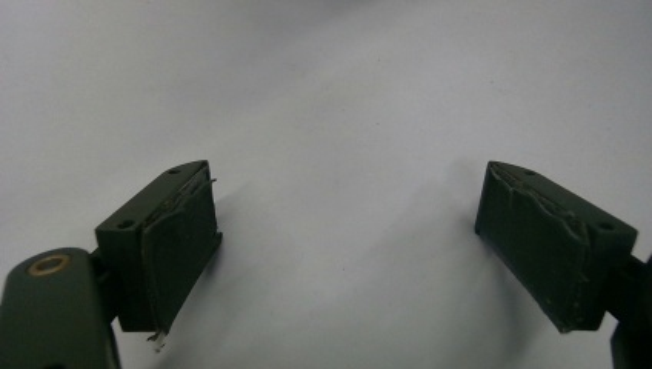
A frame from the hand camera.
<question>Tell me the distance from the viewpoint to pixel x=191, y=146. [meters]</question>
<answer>0.115 meters.</answer>
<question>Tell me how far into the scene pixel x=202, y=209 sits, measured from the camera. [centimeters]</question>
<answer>8.3 centimeters.</answer>
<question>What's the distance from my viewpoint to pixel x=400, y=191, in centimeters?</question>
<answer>10.8 centimeters.</answer>
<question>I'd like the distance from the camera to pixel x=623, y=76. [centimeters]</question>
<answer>13.1 centimeters.</answer>
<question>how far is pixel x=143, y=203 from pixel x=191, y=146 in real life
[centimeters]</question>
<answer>5.0 centimeters.</answer>
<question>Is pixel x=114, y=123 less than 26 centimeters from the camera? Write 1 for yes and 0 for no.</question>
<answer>1</answer>
